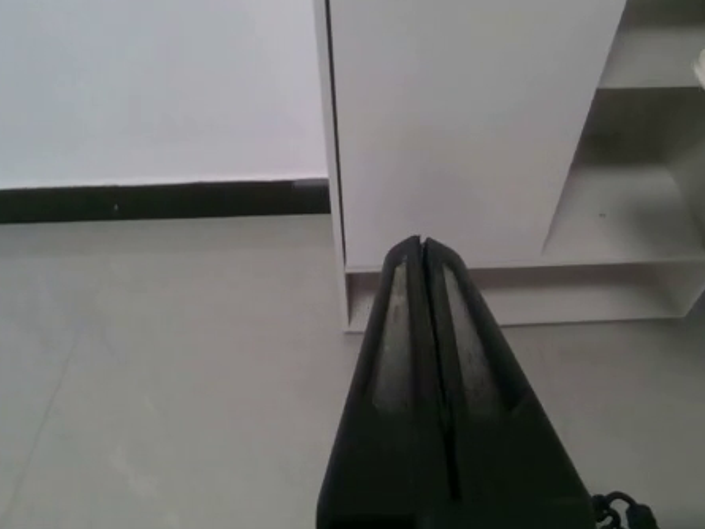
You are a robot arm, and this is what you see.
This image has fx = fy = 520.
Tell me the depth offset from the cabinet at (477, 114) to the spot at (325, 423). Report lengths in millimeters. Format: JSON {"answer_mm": 154}
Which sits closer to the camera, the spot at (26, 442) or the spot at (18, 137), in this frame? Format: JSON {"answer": "spot at (26, 442)"}
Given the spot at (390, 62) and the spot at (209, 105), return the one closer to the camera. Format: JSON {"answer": "spot at (390, 62)"}
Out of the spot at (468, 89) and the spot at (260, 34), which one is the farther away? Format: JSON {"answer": "spot at (260, 34)"}
